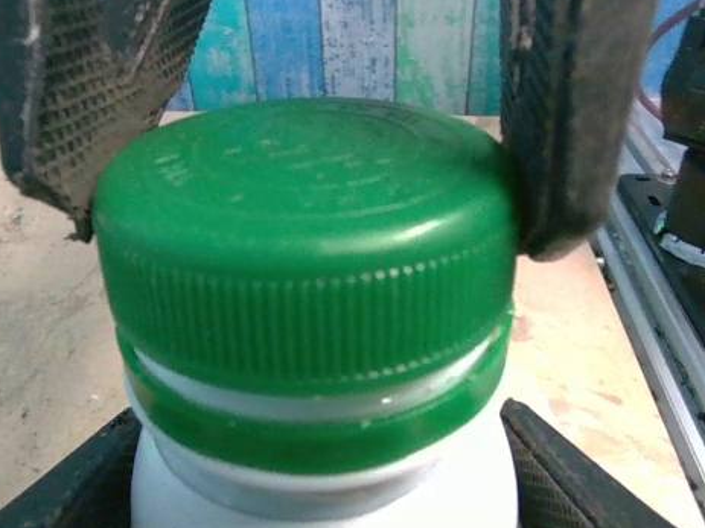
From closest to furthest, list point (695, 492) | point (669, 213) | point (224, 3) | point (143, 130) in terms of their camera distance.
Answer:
point (143, 130)
point (695, 492)
point (669, 213)
point (224, 3)

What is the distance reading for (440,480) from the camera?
67mm

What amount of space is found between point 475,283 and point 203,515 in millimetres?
39

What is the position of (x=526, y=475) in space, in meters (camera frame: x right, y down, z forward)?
(0.023, 0.028, 0.081)

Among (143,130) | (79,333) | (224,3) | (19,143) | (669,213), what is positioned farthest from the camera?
(224,3)

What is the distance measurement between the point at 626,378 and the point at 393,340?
0.978 feet

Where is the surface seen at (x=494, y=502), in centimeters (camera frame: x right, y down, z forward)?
(1.7, 2.9, 7.4)

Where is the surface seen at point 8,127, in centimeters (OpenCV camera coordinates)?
(-2.8, -1.1, 4.6)

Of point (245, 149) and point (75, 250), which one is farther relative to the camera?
point (75, 250)

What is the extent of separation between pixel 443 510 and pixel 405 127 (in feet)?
0.137

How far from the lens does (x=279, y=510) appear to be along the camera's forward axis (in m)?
0.060

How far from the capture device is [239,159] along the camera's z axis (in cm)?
6.0

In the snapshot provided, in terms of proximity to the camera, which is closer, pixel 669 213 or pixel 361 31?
pixel 669 213

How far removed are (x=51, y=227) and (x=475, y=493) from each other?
0.447 m

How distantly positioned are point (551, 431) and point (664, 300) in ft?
1.066

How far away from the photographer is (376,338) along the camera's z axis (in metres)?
0.049

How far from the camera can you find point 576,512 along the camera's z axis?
6.6 centimetres

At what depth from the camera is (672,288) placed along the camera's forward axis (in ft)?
1.230

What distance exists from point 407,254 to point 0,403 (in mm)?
318

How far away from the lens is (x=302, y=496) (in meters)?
0.058

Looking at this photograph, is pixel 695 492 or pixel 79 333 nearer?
pixel 695 492

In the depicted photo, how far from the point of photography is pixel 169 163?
5.9 cm

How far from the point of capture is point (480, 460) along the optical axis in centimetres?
7.3
